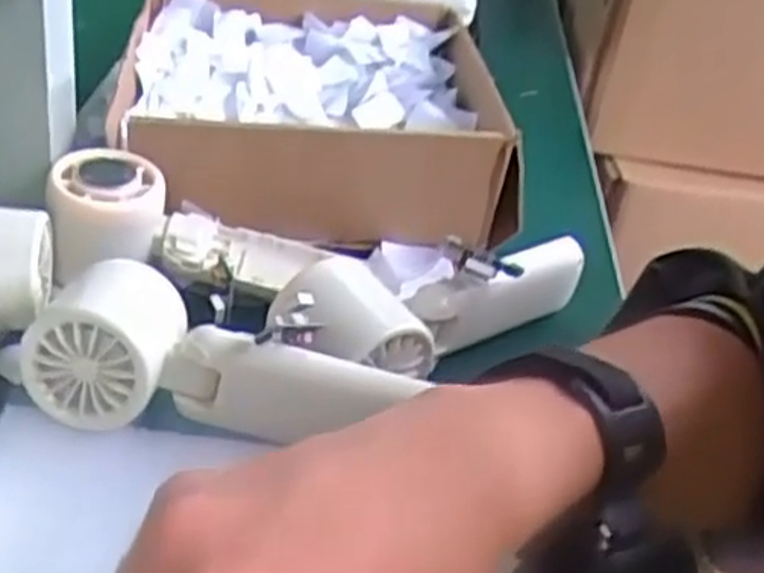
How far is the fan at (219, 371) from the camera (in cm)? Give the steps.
Edges: (20, 347), (428, 384)
Physical size ≈ 17.0 cm
Apparent size = √((428 − 20)² + (384 − 347)²) = 410 px
Focal length ≈ 990 px
Depth = focal length × physical size ÷ apparent size = 990 × 17.0 ÷ 410 = 41.0 cm
